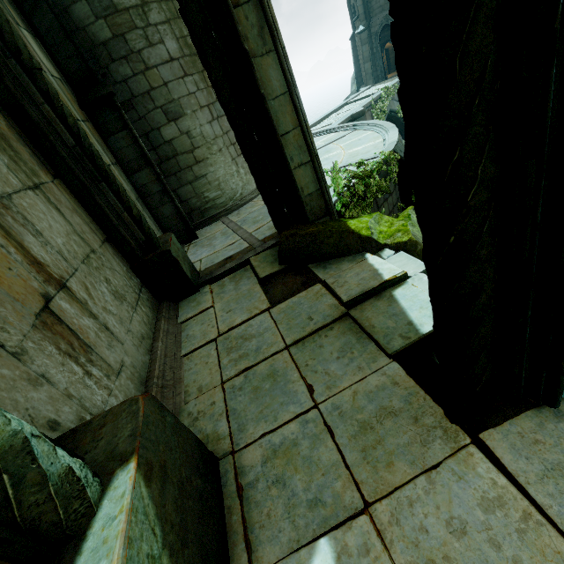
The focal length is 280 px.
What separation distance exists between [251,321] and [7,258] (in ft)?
8.00

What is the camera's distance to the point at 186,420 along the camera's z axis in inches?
111

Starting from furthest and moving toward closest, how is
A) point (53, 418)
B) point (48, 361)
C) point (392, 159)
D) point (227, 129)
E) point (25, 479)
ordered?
1. point (227, 129)
2. point (392, 159)
3. point (48, 361)
4. point (53, 418)
5. point (25, 479)

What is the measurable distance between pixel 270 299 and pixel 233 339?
83 cm

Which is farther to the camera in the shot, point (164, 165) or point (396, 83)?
point (396, 83)

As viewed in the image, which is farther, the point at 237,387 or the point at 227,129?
the point at 227,129

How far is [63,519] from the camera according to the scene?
3.94 feet

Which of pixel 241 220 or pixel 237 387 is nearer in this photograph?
pixel 237 387

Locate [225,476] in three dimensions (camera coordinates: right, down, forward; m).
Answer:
(-0.45, 1.54, 2.23)

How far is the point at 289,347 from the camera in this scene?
3129 mm

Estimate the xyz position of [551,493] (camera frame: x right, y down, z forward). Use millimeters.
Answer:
(1451, 1142, 1520)

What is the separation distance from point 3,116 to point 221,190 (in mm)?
5715

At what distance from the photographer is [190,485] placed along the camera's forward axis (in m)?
1.82

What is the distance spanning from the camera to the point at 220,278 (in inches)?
202

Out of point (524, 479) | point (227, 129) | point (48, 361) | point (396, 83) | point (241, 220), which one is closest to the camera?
point (524, 479)

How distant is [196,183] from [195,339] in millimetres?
5974

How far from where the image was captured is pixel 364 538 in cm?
163

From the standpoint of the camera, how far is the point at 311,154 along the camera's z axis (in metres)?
4.56

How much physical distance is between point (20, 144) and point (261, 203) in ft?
18.8

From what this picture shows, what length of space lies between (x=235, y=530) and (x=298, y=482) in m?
0.51

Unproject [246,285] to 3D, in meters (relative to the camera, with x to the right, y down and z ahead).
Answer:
(-0.59, 0.05, 4.62)

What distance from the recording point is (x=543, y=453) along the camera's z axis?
1659 mm

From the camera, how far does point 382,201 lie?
6.79 metres
